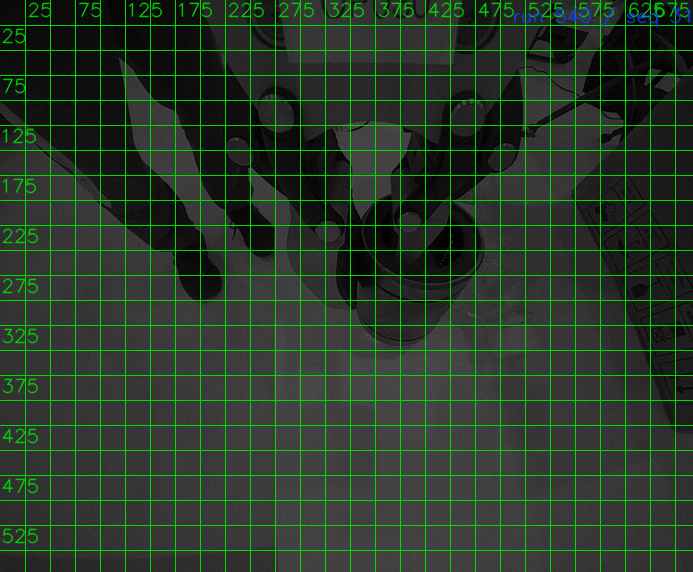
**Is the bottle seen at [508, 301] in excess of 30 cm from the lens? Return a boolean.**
False

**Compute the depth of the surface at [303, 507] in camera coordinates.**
13.9 cm

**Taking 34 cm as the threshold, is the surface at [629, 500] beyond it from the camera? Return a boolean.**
False

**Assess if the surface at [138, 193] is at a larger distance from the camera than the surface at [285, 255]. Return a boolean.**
True

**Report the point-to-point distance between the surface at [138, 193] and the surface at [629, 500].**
78.3 cm

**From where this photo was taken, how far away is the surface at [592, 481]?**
16.2 cm

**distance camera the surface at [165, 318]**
73.2 cm

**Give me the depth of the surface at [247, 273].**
81.8 cm

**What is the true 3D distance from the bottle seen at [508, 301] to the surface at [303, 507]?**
17.9 cm

